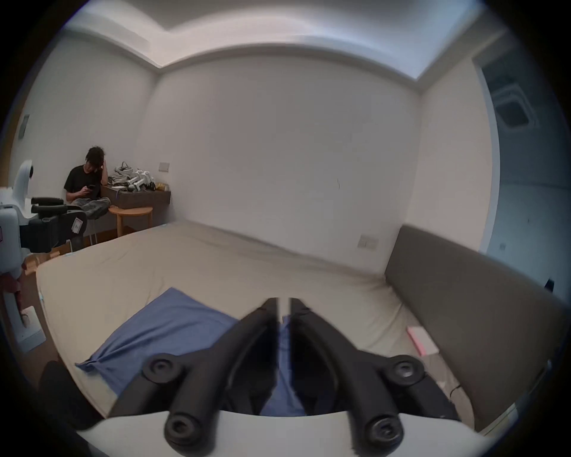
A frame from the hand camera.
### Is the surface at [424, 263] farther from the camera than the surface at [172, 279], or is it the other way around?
the surface at [424, 263]

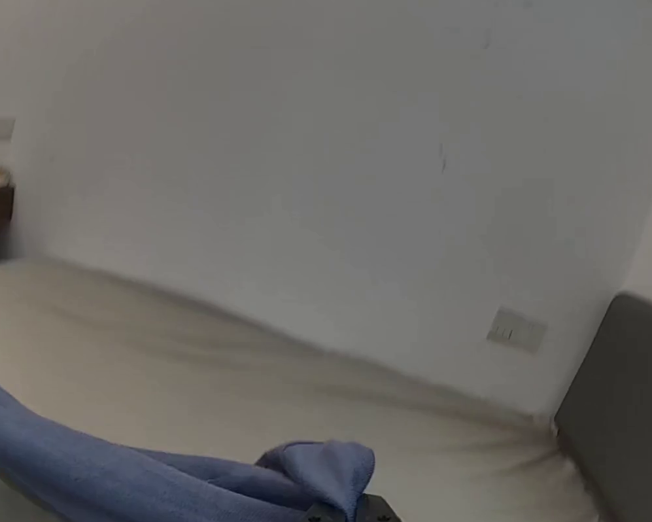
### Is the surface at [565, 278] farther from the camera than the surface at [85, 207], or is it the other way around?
the surface at [85, 207]

